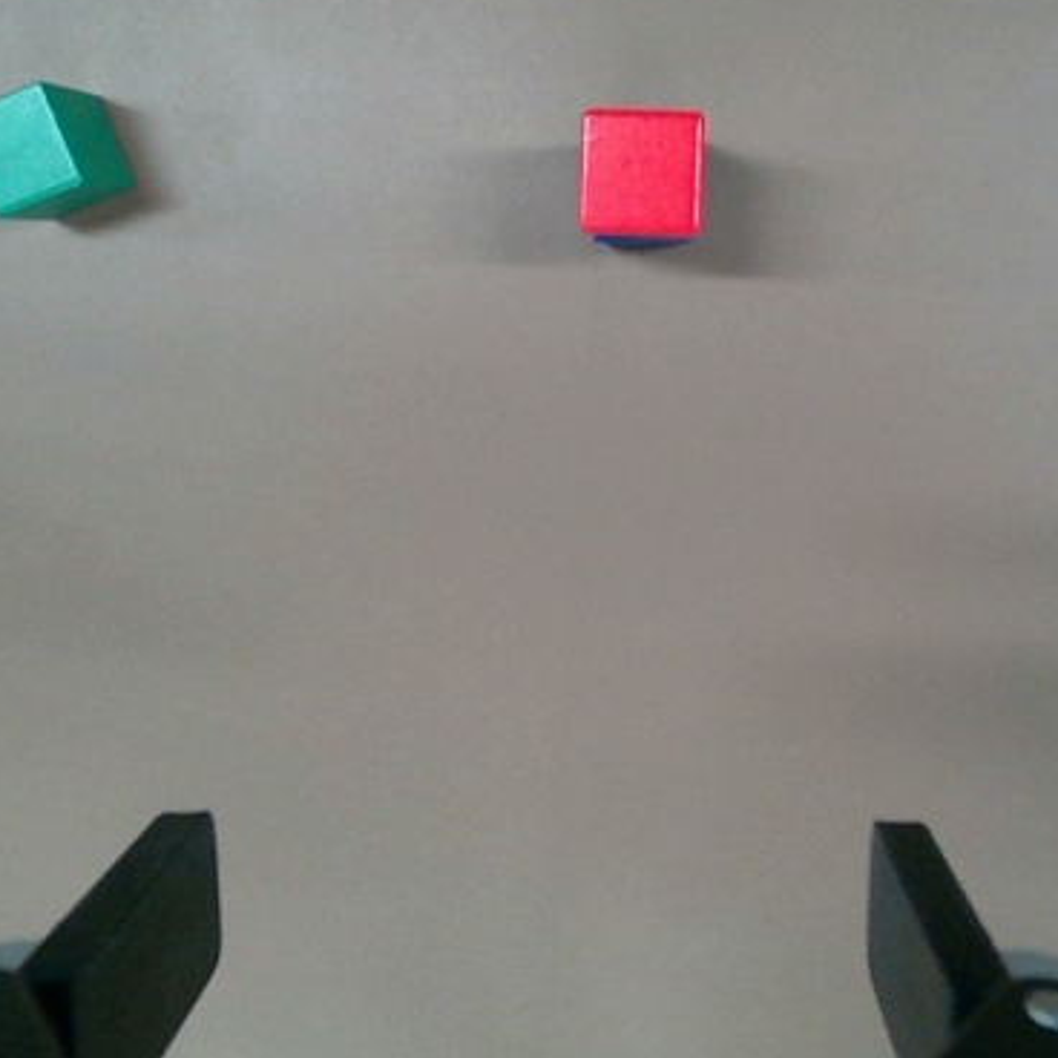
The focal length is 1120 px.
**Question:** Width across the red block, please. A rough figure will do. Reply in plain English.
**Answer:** About 5 cm.

